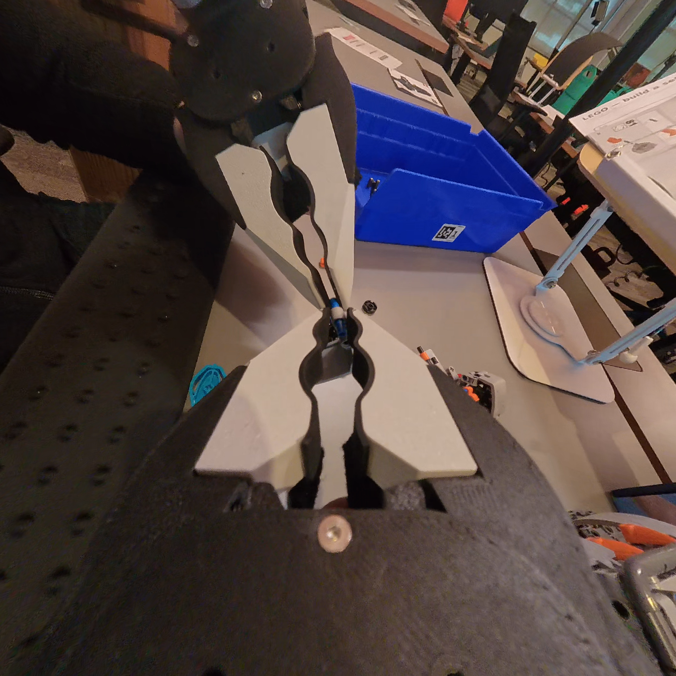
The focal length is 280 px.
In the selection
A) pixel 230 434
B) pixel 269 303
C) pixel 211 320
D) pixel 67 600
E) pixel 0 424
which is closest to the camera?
pixel 230 434

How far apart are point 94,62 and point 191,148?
0.210m

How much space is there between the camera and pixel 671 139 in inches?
12.11

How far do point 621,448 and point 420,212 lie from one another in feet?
1.195

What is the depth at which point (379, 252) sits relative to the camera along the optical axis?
38.2cm

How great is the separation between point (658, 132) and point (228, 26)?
1.508 feet

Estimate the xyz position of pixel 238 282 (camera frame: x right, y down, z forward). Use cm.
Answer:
(-9.7, -5.4, 27.7)

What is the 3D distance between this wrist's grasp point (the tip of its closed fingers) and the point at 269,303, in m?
0.142

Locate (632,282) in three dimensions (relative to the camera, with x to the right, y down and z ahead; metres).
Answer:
(2.566, -0.487, 2.474)

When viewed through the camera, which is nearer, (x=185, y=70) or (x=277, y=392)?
(x=277, y=392)

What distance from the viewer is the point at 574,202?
2.086 metres

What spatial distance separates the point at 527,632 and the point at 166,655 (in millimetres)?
49

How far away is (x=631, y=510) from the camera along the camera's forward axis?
0.882ft

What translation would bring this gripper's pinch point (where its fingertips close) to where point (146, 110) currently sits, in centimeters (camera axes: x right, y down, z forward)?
(-17.1, -18.7, 9.9)

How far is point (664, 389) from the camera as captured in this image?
430 mm

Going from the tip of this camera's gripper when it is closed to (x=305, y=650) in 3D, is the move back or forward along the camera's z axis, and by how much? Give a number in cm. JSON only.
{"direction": "back", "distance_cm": 11.5}

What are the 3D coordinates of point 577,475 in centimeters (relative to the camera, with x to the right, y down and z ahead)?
(24.2, 13.9, 28.7)

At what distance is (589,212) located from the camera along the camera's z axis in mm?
1954

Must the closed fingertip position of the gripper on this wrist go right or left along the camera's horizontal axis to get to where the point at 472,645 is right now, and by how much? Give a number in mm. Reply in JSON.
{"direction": "right", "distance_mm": 18}

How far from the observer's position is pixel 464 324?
357 mm

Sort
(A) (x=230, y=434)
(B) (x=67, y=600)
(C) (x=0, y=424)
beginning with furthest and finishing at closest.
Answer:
(C) (x=0, y=424)
(B) (x=67, y=600)
(A) (x=230, y=434)

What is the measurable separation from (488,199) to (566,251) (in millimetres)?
147

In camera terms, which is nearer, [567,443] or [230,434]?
[230,434]

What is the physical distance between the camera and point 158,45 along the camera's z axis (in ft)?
1.438

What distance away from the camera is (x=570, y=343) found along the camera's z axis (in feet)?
1.317

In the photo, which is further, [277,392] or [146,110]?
[146,110]

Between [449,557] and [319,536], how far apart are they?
0.022 m
